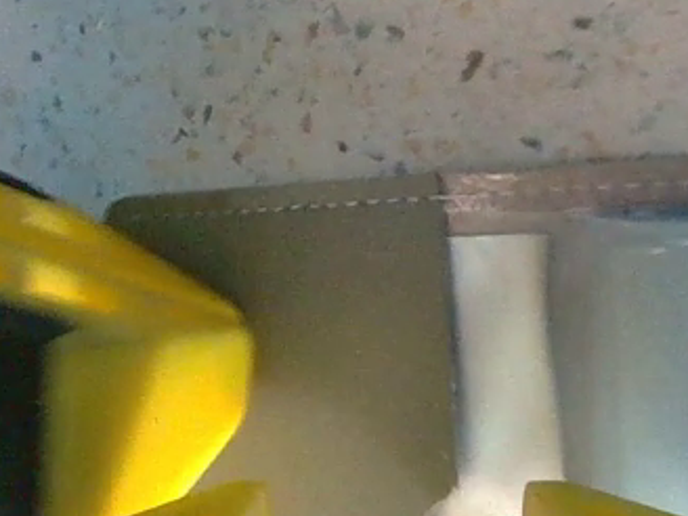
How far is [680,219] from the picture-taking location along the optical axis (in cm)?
9.5

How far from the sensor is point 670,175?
0.094 metres

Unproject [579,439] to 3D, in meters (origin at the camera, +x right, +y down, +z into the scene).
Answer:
(0.031, 0.024, 0.107)

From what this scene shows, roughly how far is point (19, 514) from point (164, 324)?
2.5 cm

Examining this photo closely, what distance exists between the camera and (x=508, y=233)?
10.7cm

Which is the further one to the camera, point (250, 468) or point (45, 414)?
point (250, 468)

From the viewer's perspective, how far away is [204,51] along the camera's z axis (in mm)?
129

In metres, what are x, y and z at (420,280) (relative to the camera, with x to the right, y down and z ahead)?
(0.011, 0.003, 0.115)

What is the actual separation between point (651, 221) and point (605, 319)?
0.046ft

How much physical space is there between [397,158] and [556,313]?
0.030 metres

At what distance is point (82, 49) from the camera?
0.471ft

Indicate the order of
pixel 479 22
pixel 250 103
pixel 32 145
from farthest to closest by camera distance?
pixel 32 145, pixel 250 103, pixel 479 22

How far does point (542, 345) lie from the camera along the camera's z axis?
108 mm

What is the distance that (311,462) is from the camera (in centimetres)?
13.2

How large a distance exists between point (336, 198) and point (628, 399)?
49 millimetres

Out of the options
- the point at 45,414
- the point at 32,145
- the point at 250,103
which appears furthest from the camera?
the point at 32,145

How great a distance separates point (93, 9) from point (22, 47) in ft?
0.068

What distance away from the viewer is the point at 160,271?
12.1 cm

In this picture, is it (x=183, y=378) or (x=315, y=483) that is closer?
(x=183, y=378)

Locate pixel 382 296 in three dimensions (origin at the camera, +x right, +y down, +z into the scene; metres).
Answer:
(0.006, 0.005, 0.119)

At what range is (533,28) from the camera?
9.9 centimetres

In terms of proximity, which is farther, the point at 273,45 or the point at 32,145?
the point at 32,145
